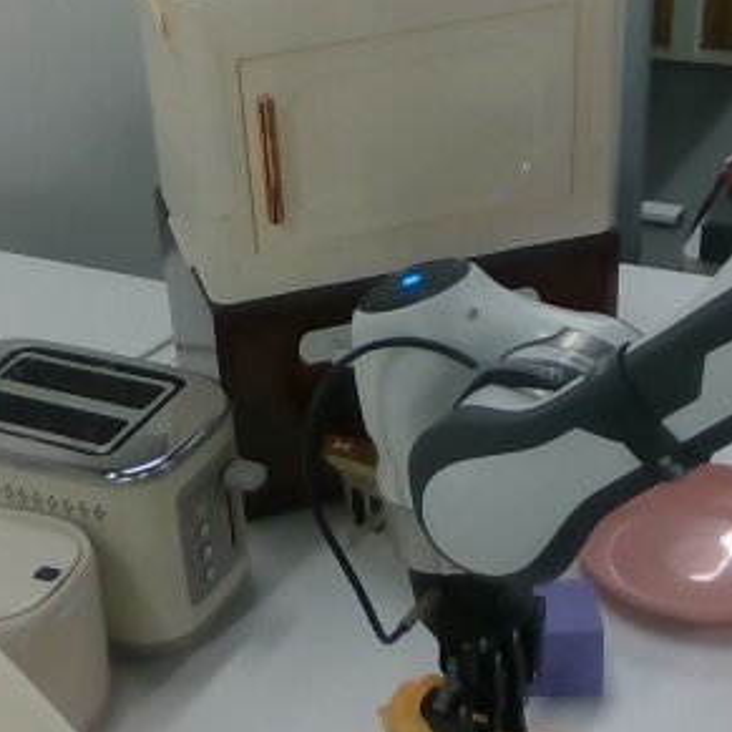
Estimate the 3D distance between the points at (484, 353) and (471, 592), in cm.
15.9
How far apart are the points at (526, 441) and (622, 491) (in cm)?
5.1
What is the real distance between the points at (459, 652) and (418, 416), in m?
0.172
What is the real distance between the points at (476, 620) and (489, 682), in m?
0.060
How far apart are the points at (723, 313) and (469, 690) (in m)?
0.370
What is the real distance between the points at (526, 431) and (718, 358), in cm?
10.2
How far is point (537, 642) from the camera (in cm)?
102.7
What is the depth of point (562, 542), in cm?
76.0
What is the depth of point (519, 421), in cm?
74.8
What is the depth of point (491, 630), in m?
0.940
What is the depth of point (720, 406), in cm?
69.3
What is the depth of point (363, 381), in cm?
88.5
